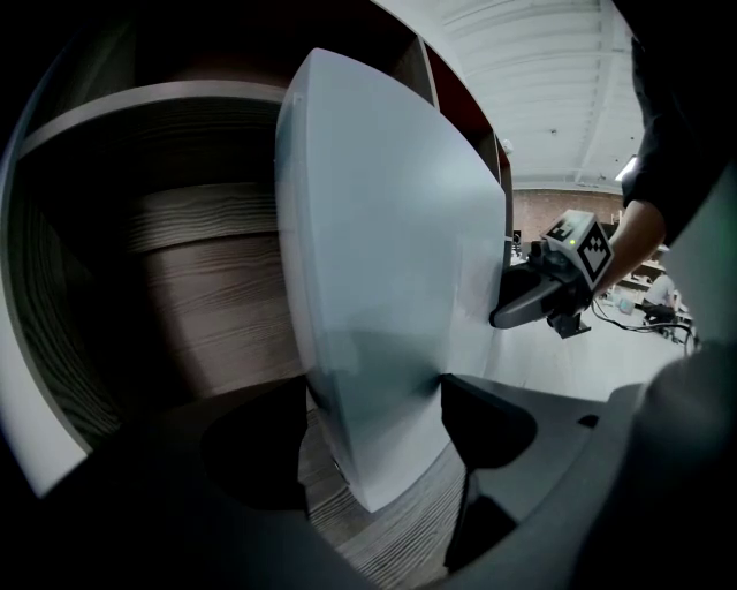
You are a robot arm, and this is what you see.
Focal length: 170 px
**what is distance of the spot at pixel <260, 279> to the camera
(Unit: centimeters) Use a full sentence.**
Along the camera's viewing axis, the spot at pixel <260, 279> is 17.9 cm out.

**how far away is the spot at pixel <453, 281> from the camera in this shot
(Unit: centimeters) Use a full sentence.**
The camera is separated from the spot at pixel <453, 281> by 10.7 cm.

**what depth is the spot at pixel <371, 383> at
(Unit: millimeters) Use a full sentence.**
Relative to the camera, the spot at pixel <371, 383> sits at a depth of 77 mm.

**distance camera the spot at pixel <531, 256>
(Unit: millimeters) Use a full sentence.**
The spot at pixel <531, 256> appears at a camera distance of 203 mm.

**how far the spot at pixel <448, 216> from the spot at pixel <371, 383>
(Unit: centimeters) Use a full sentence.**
The estimated distance from the spot at pixel <371, 383> to the spot at pixel <448, 216> is 10.4 cm.

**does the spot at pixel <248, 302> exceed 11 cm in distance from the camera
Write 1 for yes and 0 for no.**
1

